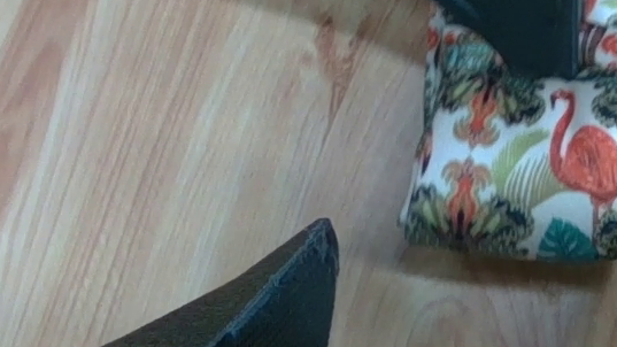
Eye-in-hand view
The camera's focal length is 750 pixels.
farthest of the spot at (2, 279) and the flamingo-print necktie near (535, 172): spot at (2, 279)
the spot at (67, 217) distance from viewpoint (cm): 17.0
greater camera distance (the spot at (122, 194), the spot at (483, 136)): spot at (122, 194)
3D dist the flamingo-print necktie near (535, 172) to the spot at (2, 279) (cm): 11.1
